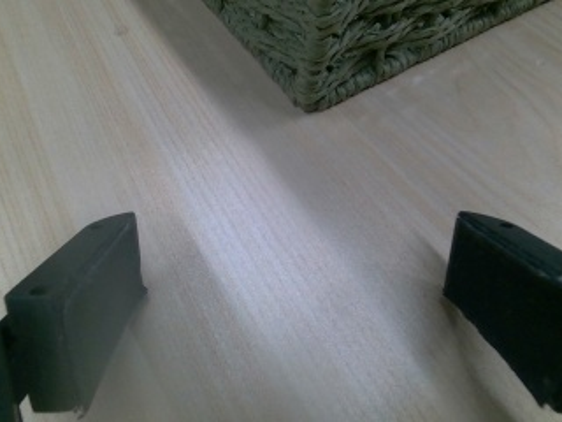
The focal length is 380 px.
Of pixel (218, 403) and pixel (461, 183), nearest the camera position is pixel (218, 403).
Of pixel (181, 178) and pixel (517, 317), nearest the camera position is pixel (517, 317).
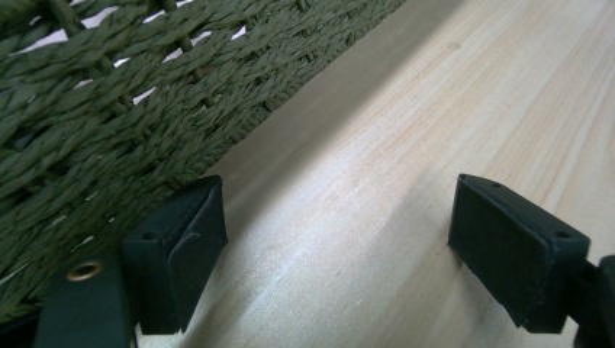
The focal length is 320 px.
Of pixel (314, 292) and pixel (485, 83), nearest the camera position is pixel (314, 292).
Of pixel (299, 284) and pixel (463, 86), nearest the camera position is pixel (299, 284).
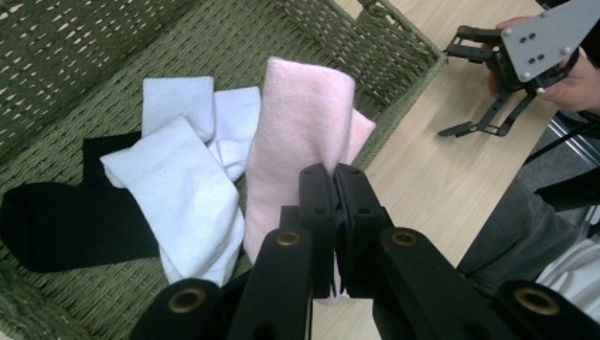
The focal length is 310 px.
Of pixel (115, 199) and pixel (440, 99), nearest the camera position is pixel (115, 199).
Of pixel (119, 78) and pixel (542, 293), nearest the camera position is pixel (542, 293).
